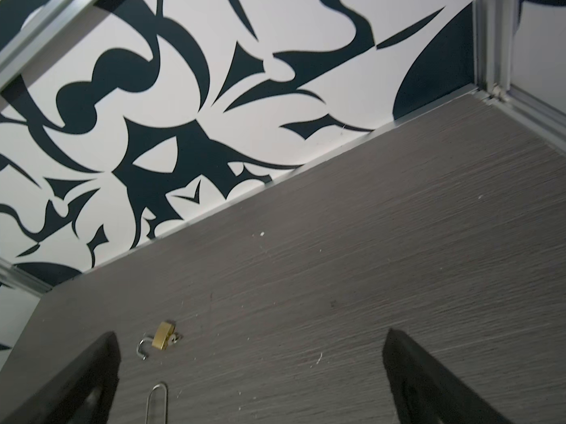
The gripper's remaining advance to be level with the brass padlock at 165,337 is 0.229 meters.
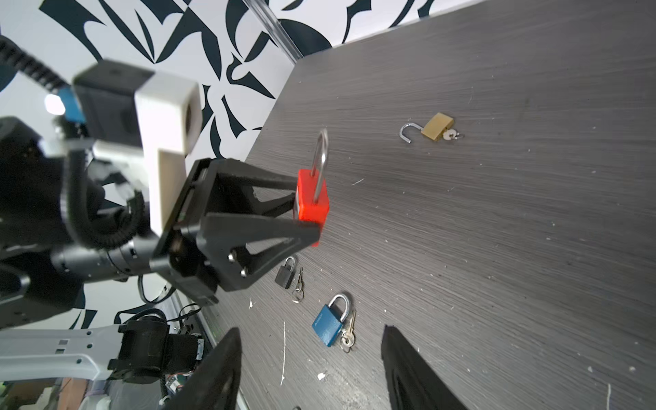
The gripper's remaining advance to be level with the red padlock at 311,207 is 0.079 meters.
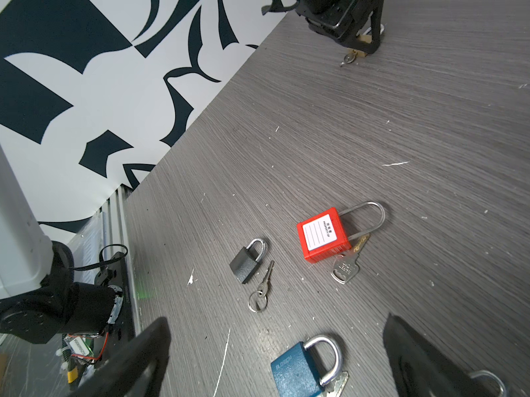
The gripper's remaining advance to be level with the small key at 344,266 is 0.104 meters.
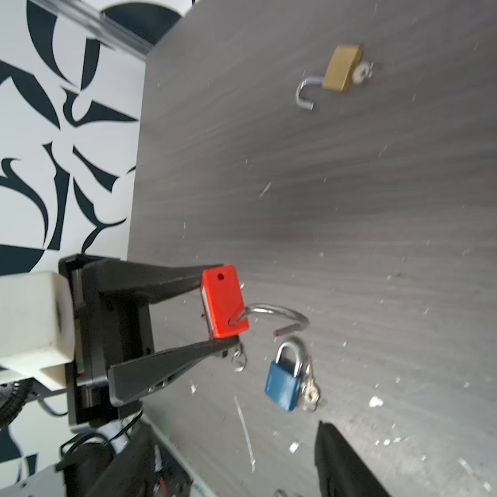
The gripper's remaining advance to be level with the blue padlock at 284,381 is 0.163 meters.
